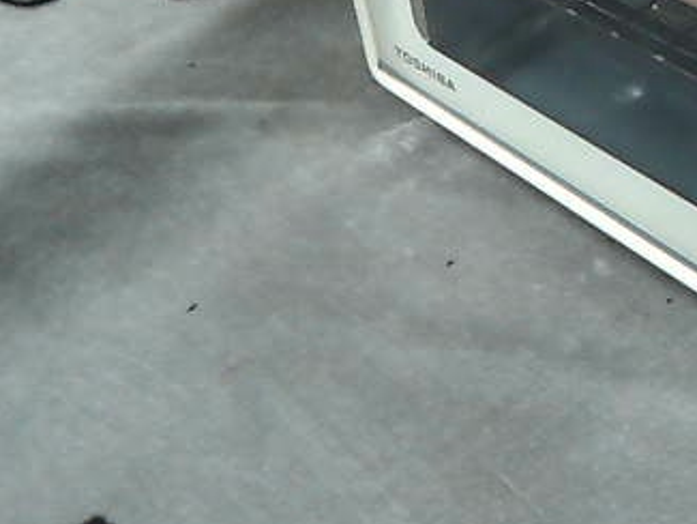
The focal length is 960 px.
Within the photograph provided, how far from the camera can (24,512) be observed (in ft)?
1.315

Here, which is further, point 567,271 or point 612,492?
point 567,271

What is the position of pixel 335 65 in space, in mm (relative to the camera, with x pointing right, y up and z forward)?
(-7, 108, 542)

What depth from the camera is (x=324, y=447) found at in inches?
15.45

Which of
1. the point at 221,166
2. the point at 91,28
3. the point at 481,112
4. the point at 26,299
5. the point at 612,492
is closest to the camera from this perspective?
the point at 612,492

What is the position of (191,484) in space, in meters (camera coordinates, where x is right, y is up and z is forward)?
(-0.064, -0.090, 0.394)

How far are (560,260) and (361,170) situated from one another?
11.5cm

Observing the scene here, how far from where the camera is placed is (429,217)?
460mm

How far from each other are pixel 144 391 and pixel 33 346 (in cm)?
6.5

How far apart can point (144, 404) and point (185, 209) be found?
0.371ft

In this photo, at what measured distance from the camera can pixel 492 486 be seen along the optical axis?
0.368 metres

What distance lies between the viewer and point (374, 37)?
459 mm

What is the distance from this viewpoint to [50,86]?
575mm

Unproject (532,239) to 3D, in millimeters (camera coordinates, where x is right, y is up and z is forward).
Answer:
(85, 10, 441)

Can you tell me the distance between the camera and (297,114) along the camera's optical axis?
524 mm

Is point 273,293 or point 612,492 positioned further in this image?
point 273,293

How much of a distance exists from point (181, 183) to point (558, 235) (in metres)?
0.196

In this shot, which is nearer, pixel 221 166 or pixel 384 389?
pixel 384 389

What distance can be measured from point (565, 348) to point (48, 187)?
0.937 ft

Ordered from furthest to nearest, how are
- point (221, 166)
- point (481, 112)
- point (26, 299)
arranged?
point (221, 166) → point (26, 299) → point (481, 112)

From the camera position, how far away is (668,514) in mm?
348

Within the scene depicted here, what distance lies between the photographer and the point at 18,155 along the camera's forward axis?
0.543 meters

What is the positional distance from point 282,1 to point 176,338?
242mm
